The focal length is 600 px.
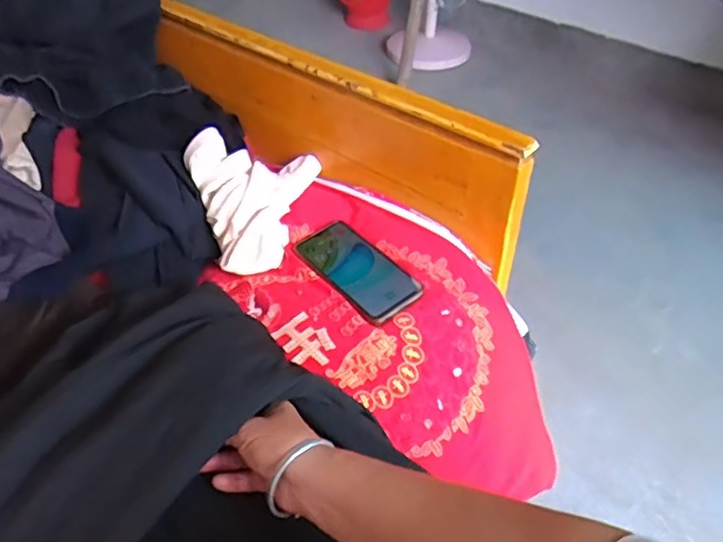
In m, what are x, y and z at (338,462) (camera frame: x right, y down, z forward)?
(-0.017, 0.137, 0.432)

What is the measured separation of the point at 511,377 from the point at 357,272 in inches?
8.17

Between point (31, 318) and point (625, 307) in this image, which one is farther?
point (625, 307)

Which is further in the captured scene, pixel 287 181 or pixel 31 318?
pixel 287 181

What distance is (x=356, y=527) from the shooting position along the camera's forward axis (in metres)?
0.409

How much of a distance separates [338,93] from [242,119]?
0.215m

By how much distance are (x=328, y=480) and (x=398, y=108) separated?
0.403m

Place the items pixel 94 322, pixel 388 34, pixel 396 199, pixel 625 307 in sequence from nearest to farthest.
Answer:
pixel 94 322, pixel 396 199, pixel 625 307, pixel 388 34

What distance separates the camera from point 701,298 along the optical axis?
1.495 m

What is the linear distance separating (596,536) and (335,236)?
1.513ft

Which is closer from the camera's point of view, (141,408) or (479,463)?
(141,408)

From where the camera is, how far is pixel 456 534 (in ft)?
1.235

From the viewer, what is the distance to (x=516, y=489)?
691mm

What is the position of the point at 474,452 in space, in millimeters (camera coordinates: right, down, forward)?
(118, 190, 631)

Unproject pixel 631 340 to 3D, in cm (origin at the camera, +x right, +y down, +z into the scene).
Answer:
(59.3, 15.3, 132.3)

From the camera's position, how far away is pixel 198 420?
0.464 metres

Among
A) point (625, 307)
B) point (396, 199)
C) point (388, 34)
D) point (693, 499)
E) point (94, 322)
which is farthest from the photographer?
point (388, 34)

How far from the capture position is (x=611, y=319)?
135.1cm

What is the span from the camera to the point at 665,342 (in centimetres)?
132.7

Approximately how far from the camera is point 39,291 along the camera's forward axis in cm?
66.7

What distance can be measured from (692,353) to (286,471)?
1.129 meters

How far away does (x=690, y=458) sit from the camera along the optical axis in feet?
3.838

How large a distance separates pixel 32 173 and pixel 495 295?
573 millimetres
